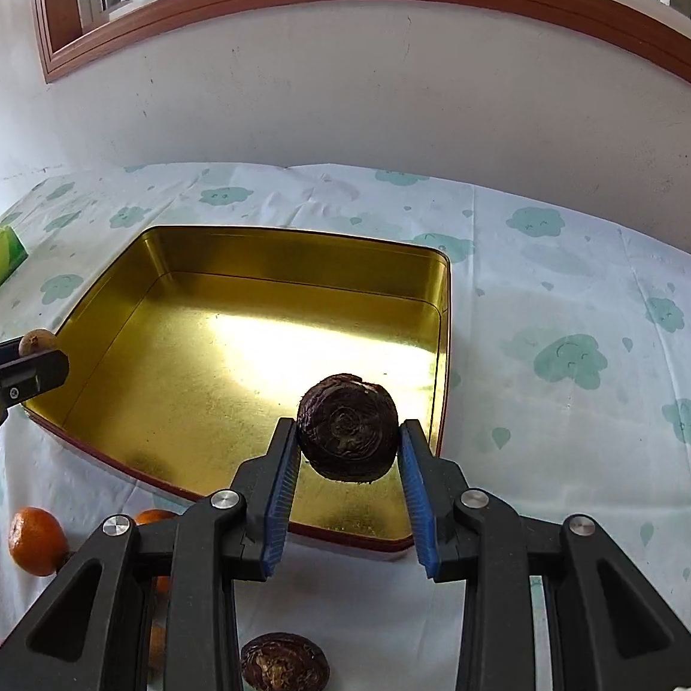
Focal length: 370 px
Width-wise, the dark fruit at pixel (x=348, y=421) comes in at 3.2 centimetres.
